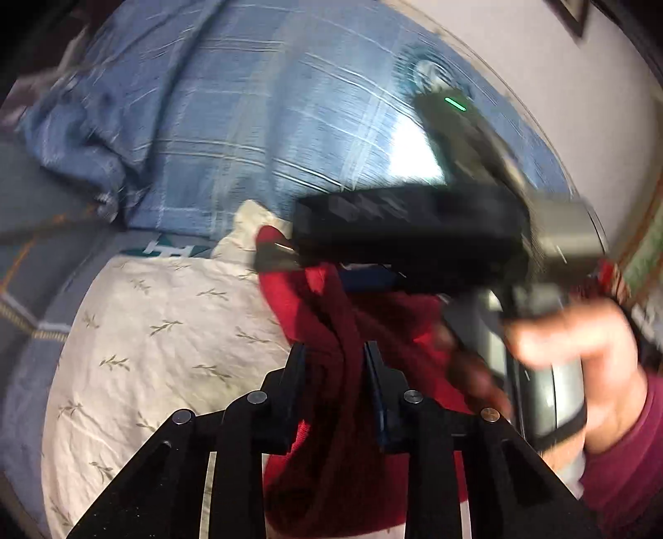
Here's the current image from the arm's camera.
1. Depth estimate for the spot at pixel (336, 158), please.
Around 11.0 in
2. Which is closest to the camera between the spot at pixel (158, 319) and the spot at pixel (393, 99)?
The spot at pixel (158, 319)
3. Work out whether the spot at pixel (408, 442) or the cream leaf-print cloth at (165, 332) is the more distant one.
The cream leaf-print cloth at (165, 332)
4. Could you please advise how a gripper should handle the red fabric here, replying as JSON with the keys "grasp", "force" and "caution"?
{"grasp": "pinch a raised fold of the fabric between the two fingers", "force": "gentle but firm enough that the fabric does not slip", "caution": "keep clear of the person's hand and the device it is holding"}
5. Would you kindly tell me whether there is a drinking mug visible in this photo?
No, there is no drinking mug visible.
6. how far away is the spot at pixel (182, 217) from the camera in this shot
Around 10.2 in
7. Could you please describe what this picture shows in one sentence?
A black two-fingered gripper is positioned over a bunched red cloth on cream leaf-print fabric, while a hand on the right holds a blurry black-and-grey device and blue denim fills the background.
